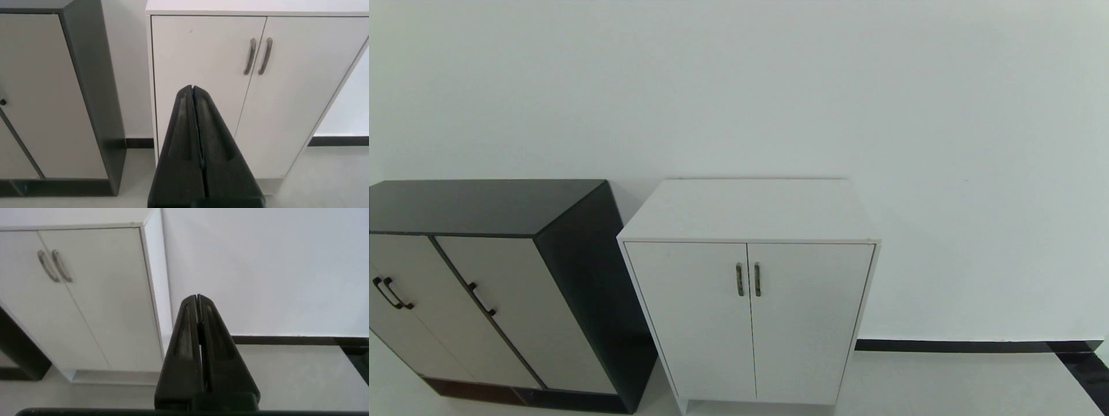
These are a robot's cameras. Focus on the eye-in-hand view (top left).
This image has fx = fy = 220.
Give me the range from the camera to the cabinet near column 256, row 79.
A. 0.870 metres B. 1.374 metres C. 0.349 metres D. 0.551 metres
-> D. 0.551 metres
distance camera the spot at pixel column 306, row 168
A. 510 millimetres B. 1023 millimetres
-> B. 1023 millimetres
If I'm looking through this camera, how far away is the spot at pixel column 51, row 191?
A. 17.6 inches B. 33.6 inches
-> B. 33.6 inches
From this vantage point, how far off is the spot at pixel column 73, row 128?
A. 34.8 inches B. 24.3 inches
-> B. 24.3 inches
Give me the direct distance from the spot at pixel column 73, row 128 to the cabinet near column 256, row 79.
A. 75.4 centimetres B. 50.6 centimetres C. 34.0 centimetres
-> B. 50.6 centimetres
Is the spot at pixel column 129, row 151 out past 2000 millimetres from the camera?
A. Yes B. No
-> B. No
